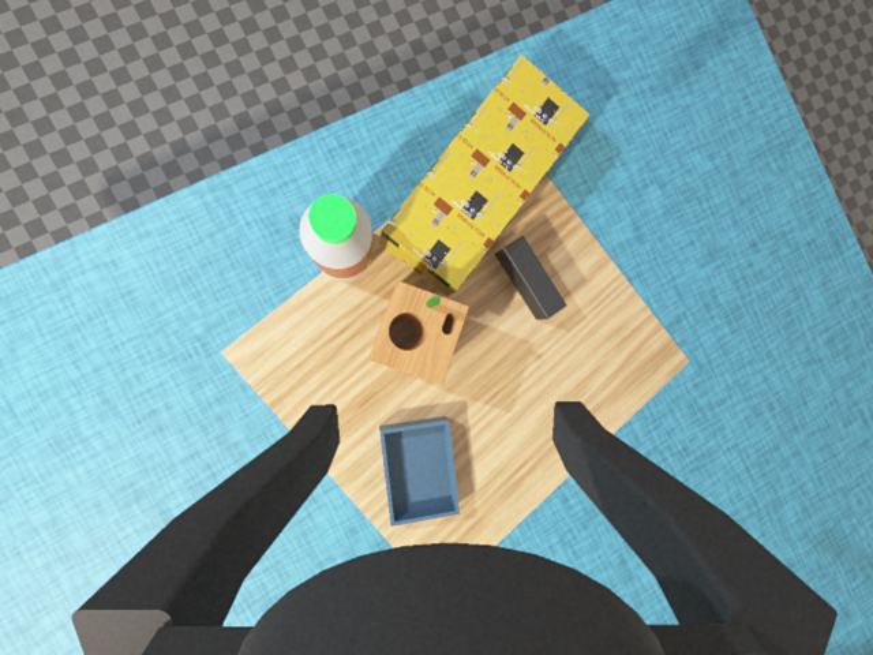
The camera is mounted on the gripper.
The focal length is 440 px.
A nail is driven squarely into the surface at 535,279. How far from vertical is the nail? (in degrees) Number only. 1
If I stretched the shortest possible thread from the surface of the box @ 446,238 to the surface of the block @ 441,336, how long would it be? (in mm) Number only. 12
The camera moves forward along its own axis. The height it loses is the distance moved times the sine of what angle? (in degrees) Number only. 81
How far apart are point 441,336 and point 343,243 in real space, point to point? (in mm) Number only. 102
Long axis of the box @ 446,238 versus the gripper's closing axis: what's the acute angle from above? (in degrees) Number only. 52
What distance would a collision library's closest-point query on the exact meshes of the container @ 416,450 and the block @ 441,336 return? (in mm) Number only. 39
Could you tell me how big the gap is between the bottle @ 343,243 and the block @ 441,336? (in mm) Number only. 31
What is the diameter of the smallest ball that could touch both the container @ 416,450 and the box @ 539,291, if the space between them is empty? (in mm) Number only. 129
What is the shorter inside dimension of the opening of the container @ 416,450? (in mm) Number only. 56
